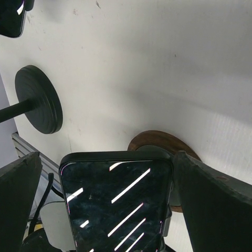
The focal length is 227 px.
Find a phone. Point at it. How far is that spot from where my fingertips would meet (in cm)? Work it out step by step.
Where the fingertips would meet: at (108, 155), depth ≈ 14.9 cm
Phone: at (116, 205), depth ≈ 15.3 cm
Ahead = object depth - fingertip depth = 15.3 - 14.9 = 0.4 cm
Right of the fingertips ≈ 0.5 cm
Down from the fingertips ≈ 3.5 cm
Total distance = √(ahead² + right² + down²) = √(0.4² + 0.5² + 3.5²) = 3.6 cm
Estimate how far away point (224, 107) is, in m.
0.166
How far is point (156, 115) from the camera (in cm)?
21.5
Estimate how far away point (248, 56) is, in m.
0.142
